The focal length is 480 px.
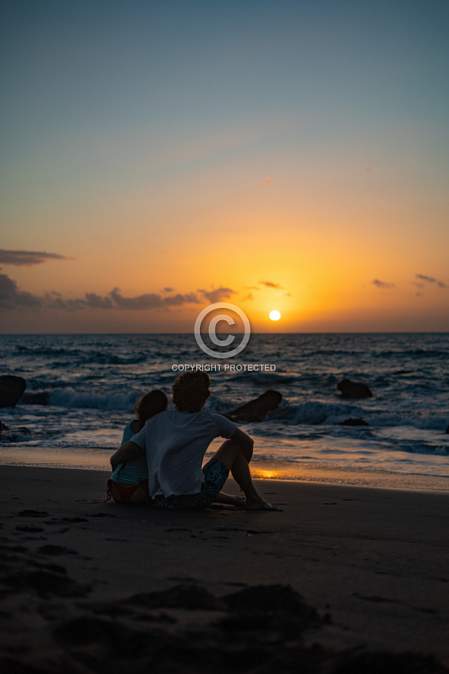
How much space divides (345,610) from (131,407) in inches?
680

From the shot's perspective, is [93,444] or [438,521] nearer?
[438,521]

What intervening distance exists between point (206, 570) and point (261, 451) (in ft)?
23.1

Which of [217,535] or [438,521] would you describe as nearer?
[217,535]

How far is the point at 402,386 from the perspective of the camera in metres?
24.5

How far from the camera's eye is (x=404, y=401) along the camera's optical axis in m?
19.2

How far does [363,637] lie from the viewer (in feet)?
6.61

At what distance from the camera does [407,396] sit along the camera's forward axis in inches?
827

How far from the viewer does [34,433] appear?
10.7 m

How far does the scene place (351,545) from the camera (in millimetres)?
3238

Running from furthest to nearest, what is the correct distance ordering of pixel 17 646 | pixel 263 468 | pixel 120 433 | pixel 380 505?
pixel 120 433, pixel 263 468, pixel 380 505, pixel 17 646

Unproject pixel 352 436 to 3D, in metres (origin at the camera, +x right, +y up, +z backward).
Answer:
(3.04, -2.37, -11.39)

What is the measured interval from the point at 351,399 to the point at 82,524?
60.2 feet

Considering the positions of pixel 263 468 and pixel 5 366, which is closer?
pixel 263 468

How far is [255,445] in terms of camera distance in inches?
401

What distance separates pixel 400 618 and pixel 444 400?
1909 cm

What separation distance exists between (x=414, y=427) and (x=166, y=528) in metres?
11.4

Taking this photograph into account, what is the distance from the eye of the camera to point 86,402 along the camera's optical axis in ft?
65.4

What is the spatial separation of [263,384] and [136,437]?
2226cm

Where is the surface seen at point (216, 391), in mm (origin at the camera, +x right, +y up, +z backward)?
(-381, -2594, -22797)

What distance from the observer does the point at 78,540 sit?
2.97m

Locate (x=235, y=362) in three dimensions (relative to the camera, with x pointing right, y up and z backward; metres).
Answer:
(0.97, -2.25, -42.25)

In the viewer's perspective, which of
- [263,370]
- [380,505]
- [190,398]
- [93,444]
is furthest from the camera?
[263,370]
